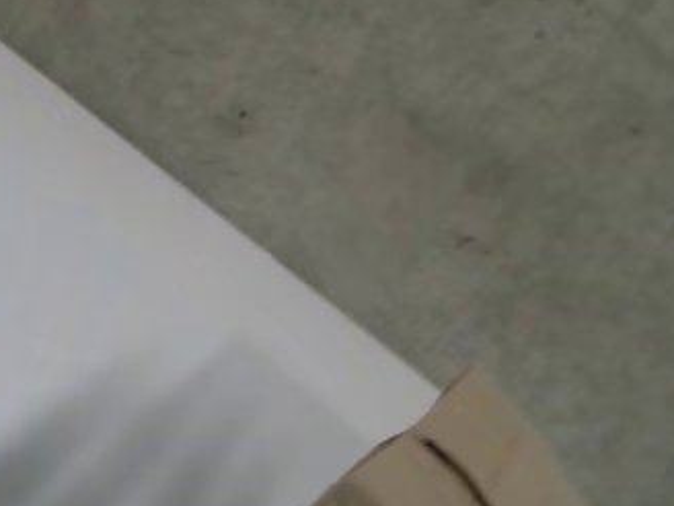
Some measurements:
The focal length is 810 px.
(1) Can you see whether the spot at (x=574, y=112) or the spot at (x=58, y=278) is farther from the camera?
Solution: spot at (x=574, y=112)
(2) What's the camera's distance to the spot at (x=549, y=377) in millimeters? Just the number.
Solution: 657
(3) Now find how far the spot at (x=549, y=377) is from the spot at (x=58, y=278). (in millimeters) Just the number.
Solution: 410
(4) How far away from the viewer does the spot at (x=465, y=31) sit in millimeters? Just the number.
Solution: 611
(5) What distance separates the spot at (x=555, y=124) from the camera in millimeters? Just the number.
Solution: 617
